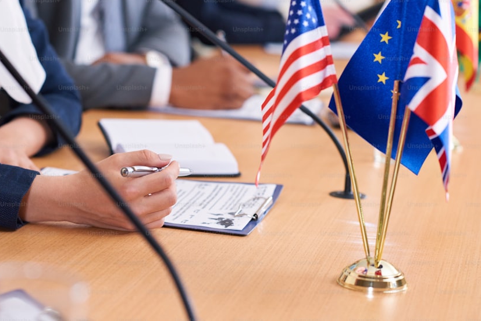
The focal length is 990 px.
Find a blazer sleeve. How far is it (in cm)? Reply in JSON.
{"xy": [52, 85], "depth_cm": 140.9}
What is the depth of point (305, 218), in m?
1.089
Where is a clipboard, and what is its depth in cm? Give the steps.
Pixel: (225, 229)
Endpoints: (165, 227), (274, 203)
Size in the image = sqrt((274 - 165)**2 + (227 - 203)**2) = 112 px
True size ~ 11.9 cm
Depth = focal length * true size / size in the image = 990 * 11.9 / 112 = 105.2 cm
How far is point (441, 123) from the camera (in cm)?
89.7
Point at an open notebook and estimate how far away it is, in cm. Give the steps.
Pixel: (173, 144)
Endpoints: (98, 123), (237, 162)
Size in the image = sqrt((237 - 98)**2 + (162 - 123)**2) = 144 px
True size ~ 19.0 cm
Depth = focal length * true size / size in the image = 990 * 19.0 / 144 = 130.6 cm
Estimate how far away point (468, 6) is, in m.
1.550
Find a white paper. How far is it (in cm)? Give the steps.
Pixel: (245, 111)
Endpoints: (149, 109), (319, 110)
Size in the image = sqrt((319 - 149)**2 + (110 - 109)**2) = 170 px
True size ~ 27.7 cm
Depth = focal length * true size / size in the image = 990 * 27.7 / 170 = 161.3 cm
